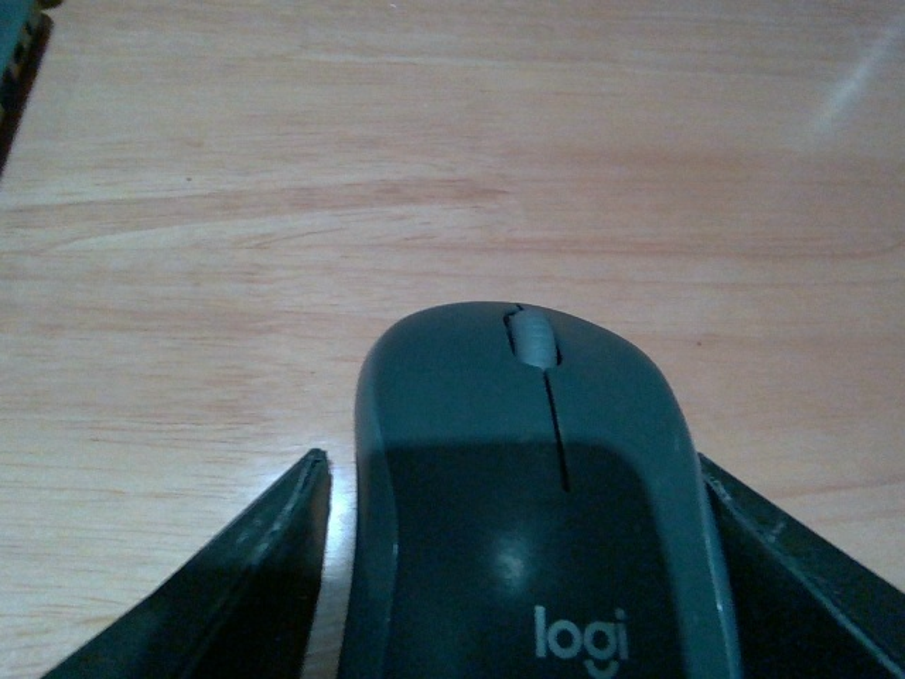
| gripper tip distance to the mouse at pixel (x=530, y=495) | 2 centimetres |
